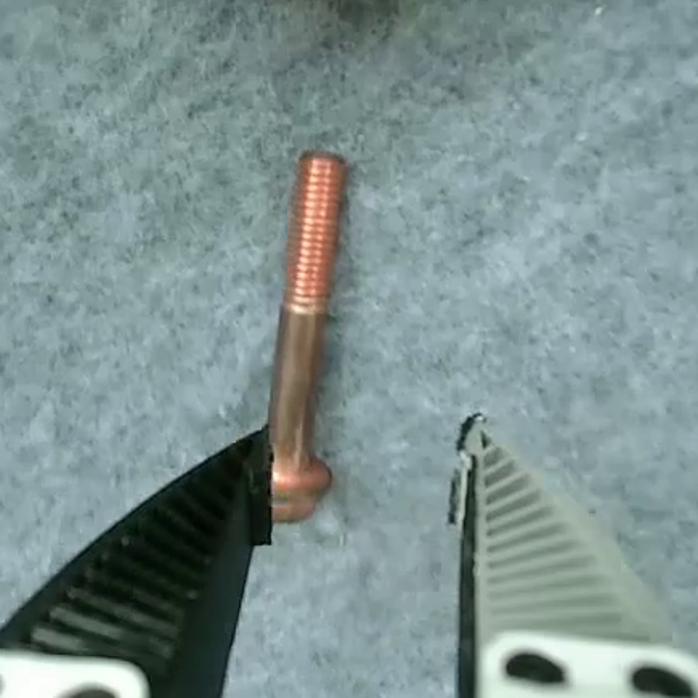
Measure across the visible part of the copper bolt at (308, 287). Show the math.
Actual span: about 7.5 cm
Opposite edges: (296, 520), (315, 153)
Apparent span = sqrt((315 - 296)^2 + (520 - 153)^2) = 367 px
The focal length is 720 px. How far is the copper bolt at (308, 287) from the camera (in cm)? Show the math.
Distance = focal length * actual span / apparent span = 720 * 7.5 / 367 = 14.7 cm
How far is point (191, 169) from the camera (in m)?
0.14
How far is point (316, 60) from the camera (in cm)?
13.4
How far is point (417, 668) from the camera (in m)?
0.18
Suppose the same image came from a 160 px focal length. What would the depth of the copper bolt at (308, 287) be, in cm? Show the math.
Distance = focal length * actual span / apparent span = 160 * 7.5 / 367 = 3.3 cm
